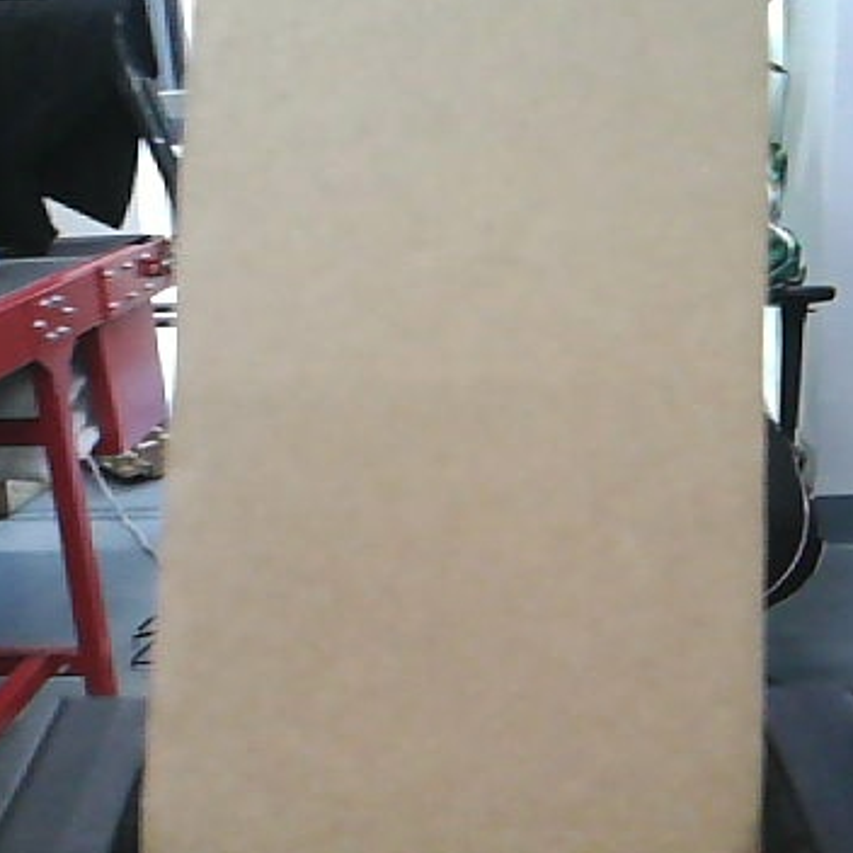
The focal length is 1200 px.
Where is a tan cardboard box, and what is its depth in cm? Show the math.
Pixel: (466, 510)
Edges: (168, 480), (761, 484)
Size in pixels = sqrt((761 - 168)^2 + (484 - 480)^2) = 593 px
Physical size: about 4.4 cm
Depth = focal length * physical size / size in pixels = 1200 * 4.4 / 593 = 8.9 cm
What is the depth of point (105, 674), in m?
1.998
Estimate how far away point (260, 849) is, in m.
0.086
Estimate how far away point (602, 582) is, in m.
0.087
